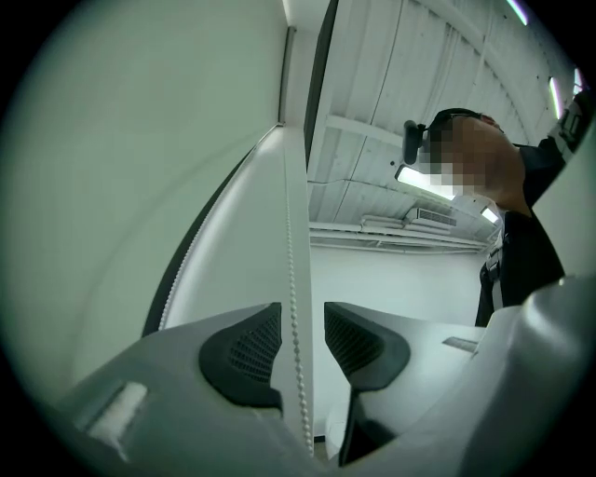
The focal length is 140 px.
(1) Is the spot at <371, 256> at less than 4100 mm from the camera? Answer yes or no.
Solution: yes
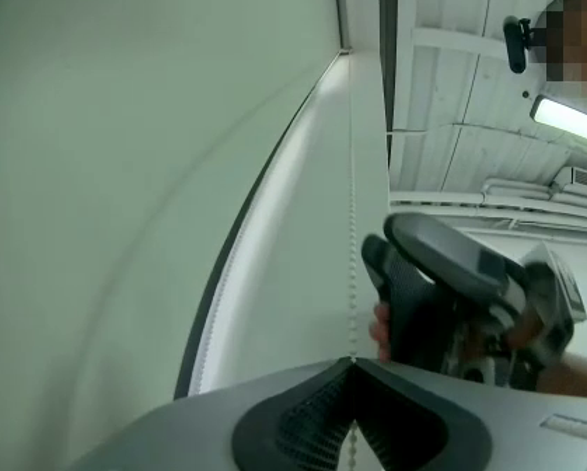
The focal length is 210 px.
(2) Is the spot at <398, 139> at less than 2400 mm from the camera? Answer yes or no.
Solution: yes
